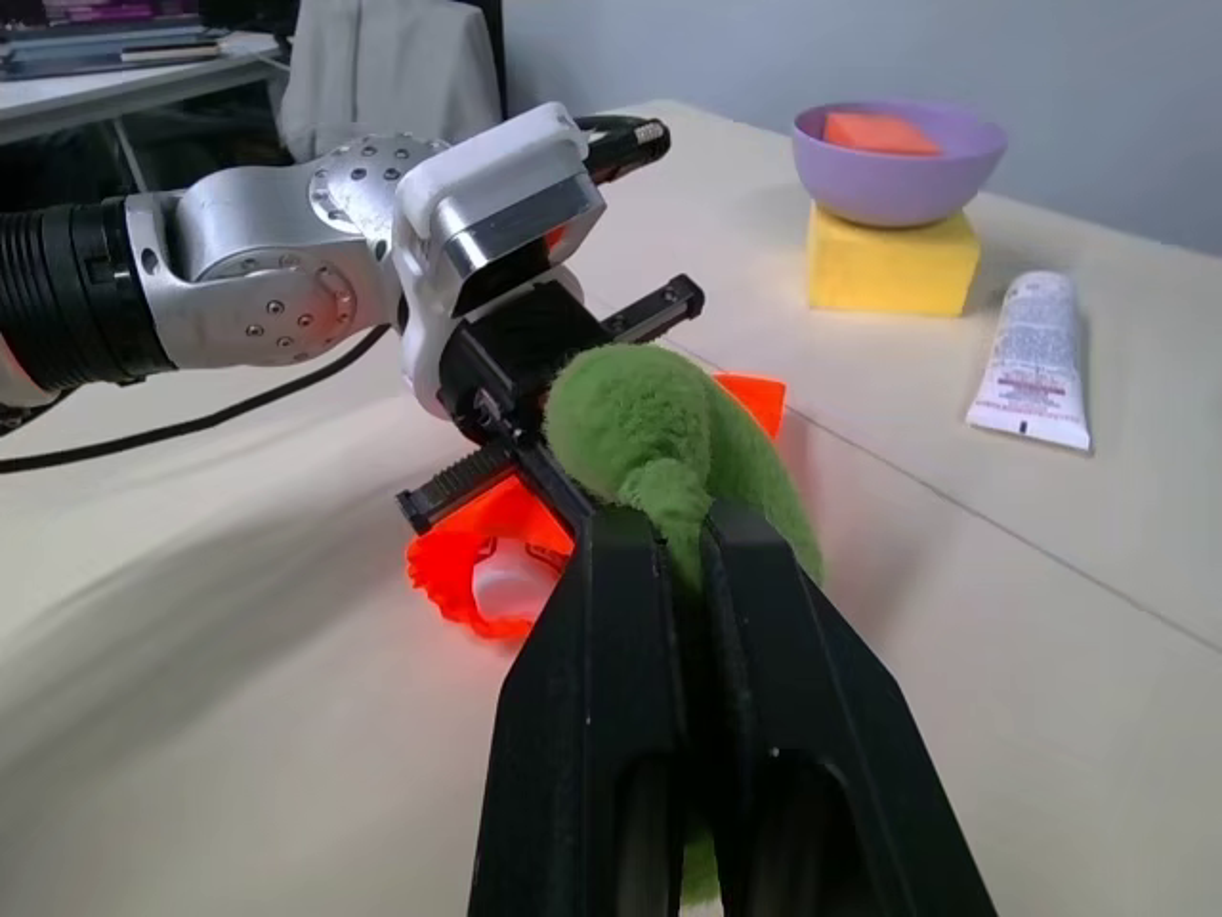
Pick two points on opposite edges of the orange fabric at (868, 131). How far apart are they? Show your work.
Real size ≈ 6.7 cm
Edges: (826, 127), (928, 138)
Size in the image = √((928 − 826)² + (138 − 127)²) = 103 px
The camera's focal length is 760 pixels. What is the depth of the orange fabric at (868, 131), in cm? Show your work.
Distance = focal length × real size ÷ size in the image = 760 × 6.7 ÷ 103 = 49.4 cm
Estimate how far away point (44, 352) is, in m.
0.23
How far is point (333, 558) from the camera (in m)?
0.33
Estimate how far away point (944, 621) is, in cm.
30.3
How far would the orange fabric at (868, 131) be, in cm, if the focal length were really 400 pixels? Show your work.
Distance = focal length × real size ÷ size in the image = 400 × 6.7 ÷ 103 = 26.0 cm
